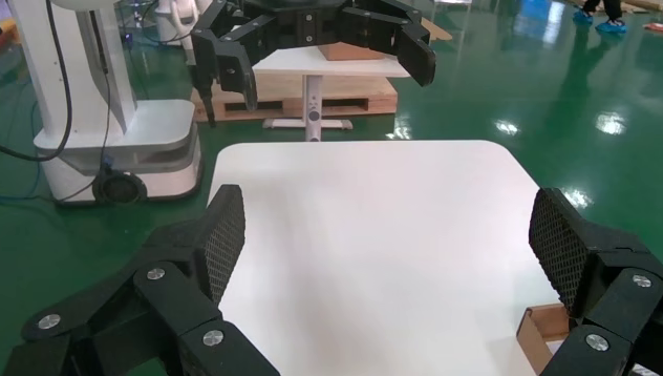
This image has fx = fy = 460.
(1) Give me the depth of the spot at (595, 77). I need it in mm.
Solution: 3126 millimetres.
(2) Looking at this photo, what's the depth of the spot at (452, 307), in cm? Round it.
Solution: 59 centimetres.
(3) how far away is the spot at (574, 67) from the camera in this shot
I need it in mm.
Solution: 3273 millimetres.
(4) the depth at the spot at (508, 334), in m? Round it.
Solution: 0.55 metres.
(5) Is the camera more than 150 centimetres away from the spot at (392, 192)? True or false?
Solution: False.
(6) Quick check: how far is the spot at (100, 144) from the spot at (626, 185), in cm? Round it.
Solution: 231 centimetres.
